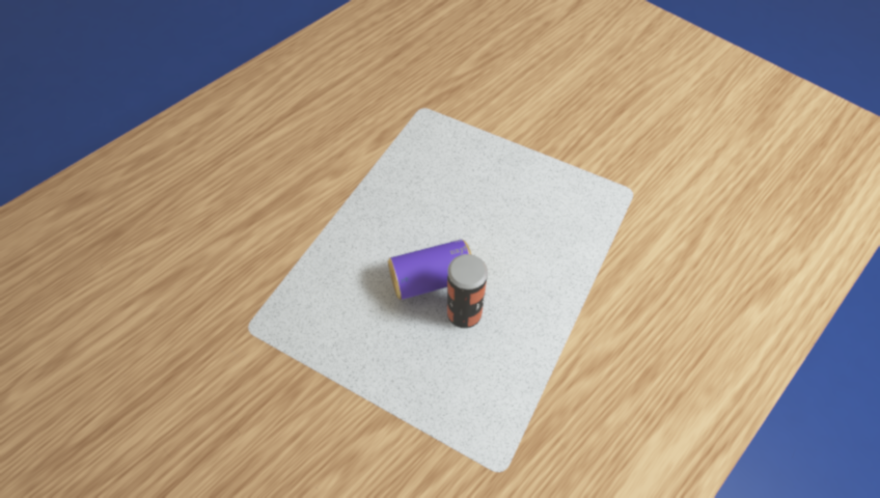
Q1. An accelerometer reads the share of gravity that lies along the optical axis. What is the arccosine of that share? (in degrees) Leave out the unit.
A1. 32

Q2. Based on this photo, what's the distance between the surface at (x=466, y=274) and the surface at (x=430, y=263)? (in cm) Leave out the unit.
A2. 10

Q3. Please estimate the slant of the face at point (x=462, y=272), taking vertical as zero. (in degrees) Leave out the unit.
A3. 90

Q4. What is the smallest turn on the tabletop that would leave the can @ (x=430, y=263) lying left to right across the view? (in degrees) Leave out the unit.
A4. 17

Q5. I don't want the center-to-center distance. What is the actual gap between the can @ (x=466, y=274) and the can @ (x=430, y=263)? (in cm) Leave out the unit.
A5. 1

